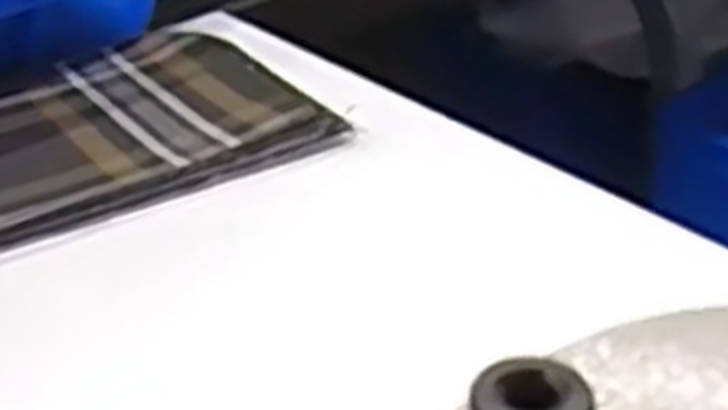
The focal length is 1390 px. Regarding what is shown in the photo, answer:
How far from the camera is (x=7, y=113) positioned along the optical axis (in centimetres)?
66.7

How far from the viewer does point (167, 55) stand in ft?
2.35

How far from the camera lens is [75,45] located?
765 millimetres

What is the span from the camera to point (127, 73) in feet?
2.30
